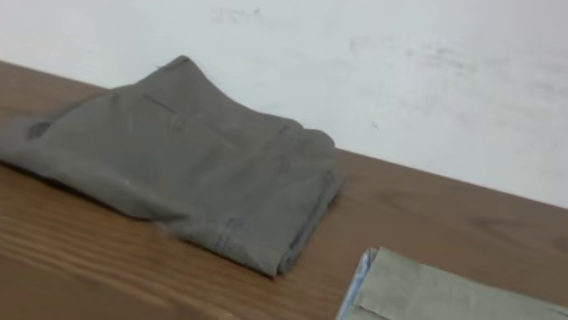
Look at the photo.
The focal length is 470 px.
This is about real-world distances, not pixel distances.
The straight-line distance between pixel [168, 248] and pixel [19, 66] is 43.6 centimeters.
The camera depth at pixel [73, 236] is 36.4 centimeters.
Looking through the camera, pixel [284, 141] is about 52.3 centimeters away.
When pixel [314, 158] and pixel [124, 226] are compared by camera distance, the farther is pixel [314, 158].
Measured in 3D, the distance from pixel [284, 141] to pixel [124, 226] is 20.6 centimeters.
Between pixel [125, 43] and pixel [168, 248], the nearer to the camera turns out to be pixel [168, 248].
Measured from the camera, pixel [19, 66] is 64.9 centimeters away.
